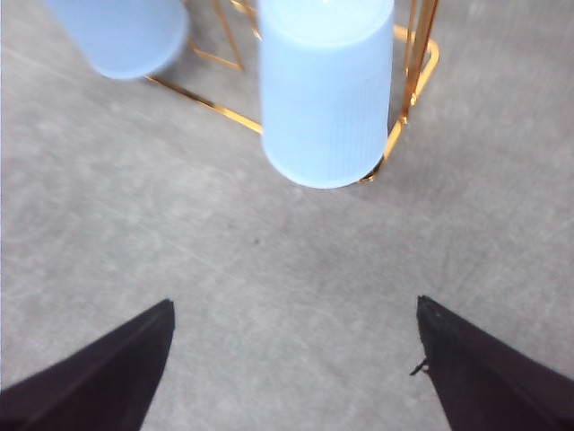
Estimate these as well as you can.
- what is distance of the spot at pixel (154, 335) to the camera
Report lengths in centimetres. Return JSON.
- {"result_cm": 10.7}
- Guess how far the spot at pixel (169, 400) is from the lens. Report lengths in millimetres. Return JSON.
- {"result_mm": 268}
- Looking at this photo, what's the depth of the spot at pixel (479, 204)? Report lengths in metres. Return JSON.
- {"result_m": 0.282}
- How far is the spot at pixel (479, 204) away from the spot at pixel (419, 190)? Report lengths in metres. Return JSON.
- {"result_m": 0.041}
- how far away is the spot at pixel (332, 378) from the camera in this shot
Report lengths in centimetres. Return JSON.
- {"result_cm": 26.0}
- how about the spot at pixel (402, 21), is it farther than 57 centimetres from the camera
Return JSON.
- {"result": false}
